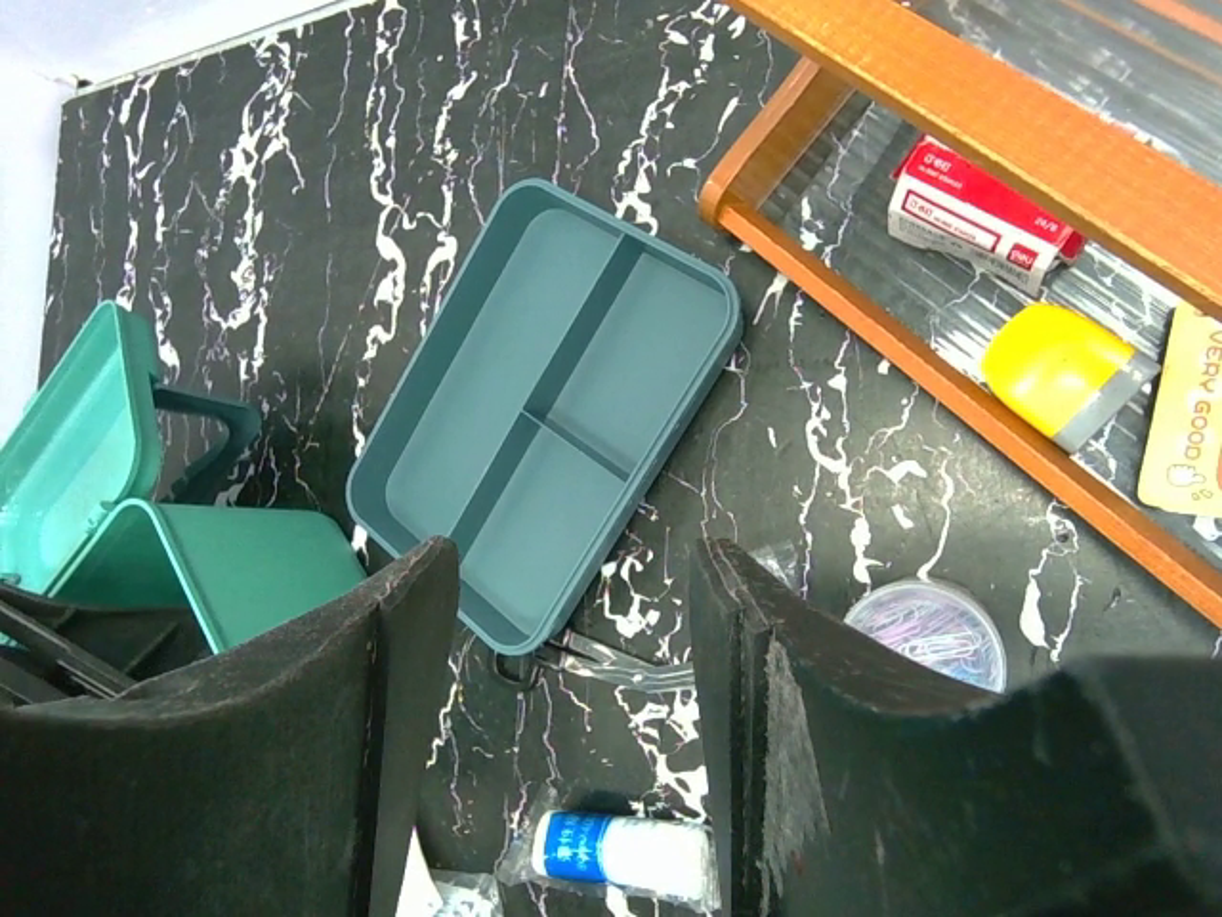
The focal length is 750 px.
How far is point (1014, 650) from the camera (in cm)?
30.7
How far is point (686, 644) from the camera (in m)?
0.370
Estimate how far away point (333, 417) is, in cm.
48.5
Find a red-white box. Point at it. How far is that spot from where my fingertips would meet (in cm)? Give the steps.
Where the fingertips would meet: at (571, 550), depth ≈ 14.9 cm
Red-white box: at (948, 209), depth ≈ 29.6 cm
Forward = object depth − fingertip depth = 29.6 − 14.9 = 14.7 cm
Right of the fingertips ≈ 14.1 cm
Down from the fingertips ≈ -11.9 cm
Distance = √(forward² + right² + down²) = √(14.7² + 14.1² + (-11.9)²) = 23.6 cm
